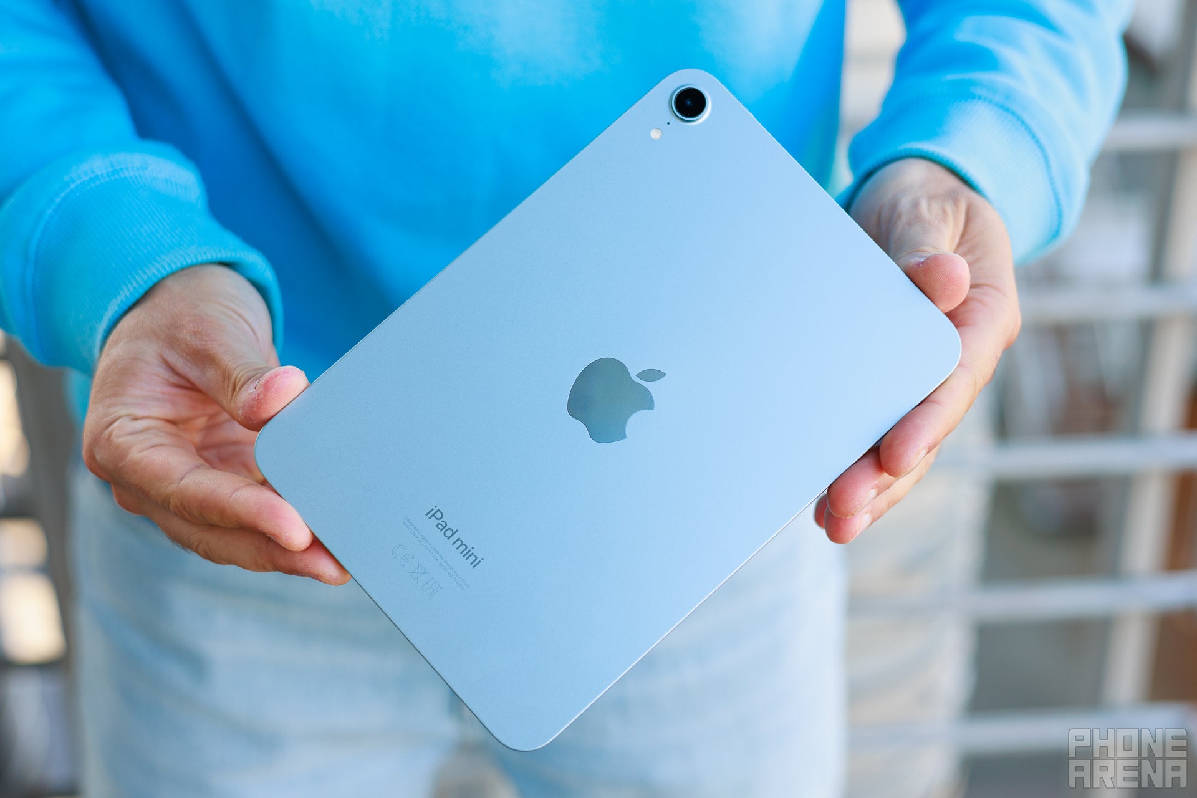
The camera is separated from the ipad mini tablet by 16.2in.
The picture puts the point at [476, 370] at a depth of 16.4in.
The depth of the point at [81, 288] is 17.4in.
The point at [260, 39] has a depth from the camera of 17.5in.
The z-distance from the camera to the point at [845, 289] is 16.2in.
